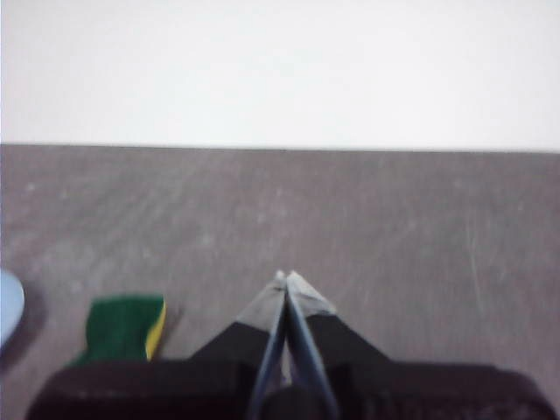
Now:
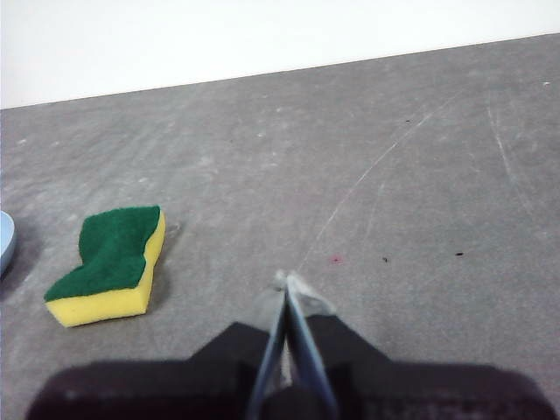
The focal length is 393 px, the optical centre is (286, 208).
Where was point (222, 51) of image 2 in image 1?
[232, 123]
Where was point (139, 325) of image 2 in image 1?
hidden
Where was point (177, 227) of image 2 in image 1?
[176, 311]
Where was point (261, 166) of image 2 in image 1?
[259, 256]
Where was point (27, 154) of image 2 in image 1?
[35, 204]
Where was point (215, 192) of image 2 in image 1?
[215, 279]
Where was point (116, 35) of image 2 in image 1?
[136, 95]
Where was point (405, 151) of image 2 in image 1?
[390, 261]
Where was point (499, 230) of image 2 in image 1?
hidden
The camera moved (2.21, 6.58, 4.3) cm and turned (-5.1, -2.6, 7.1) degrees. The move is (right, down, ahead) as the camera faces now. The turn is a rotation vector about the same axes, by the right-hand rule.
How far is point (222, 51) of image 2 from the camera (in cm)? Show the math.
Match in image 1: (232, 123)
Lens distortion: small
Without the rotation = (232, 123) rotated by (5.1, 2.6, -7.1) degrees = (237, 93)
Disparity in y = 93 - 51 = 42 px
Pixels from centre = 93 - 208 = -115 px
Depth = (focal length * move down - pixels from centre * move ahead) / disparity = (393 * 6.58 - (-115) * 4.3) / 42 = (2585.94 - (-494.5)) / 42 = 3080.44 / 42 = 73.3 cm
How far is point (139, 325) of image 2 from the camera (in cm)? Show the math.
Match in image 1: hidden, so can't triangulate
Depth by eye ≈ 28.3 cm
